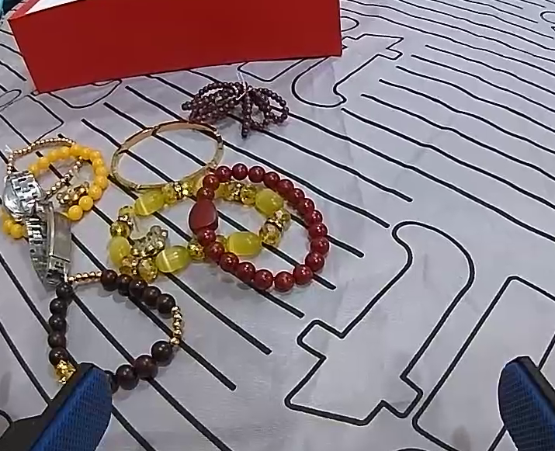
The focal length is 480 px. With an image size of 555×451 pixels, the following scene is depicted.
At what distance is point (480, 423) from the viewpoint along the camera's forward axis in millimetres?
138

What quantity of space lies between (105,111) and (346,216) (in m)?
0.177

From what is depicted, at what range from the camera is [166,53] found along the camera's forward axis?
0.297 m

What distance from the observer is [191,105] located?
0.258 m

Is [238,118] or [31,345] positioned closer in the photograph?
[31,345]

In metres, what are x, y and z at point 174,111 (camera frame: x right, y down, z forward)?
(-0.062, -0.068, 0.277)

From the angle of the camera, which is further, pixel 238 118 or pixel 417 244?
pixel 238 118

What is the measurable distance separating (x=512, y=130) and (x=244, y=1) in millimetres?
171

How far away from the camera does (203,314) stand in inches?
7.15

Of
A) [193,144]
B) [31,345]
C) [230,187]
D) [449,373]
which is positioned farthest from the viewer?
[193,144]

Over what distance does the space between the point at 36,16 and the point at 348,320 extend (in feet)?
0.911

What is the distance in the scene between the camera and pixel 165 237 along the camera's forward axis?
204mm

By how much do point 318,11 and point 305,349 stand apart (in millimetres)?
203

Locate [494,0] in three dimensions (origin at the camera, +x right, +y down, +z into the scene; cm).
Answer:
(17.6, -18.8, 33.8)

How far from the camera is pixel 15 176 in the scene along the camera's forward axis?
0.240m

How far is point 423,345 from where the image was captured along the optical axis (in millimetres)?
161

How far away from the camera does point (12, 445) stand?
75 mm

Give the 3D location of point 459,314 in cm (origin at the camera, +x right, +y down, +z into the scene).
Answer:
(6.7, 3.3, 16.6)

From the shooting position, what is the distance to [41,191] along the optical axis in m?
0.237

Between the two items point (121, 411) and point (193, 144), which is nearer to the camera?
point (121, 411)

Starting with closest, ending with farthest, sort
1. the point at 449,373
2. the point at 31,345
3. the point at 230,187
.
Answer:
1. the point at 449,373
2. the point at 31,345
3. the point at 230,187

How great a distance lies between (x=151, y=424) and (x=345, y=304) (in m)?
0.083
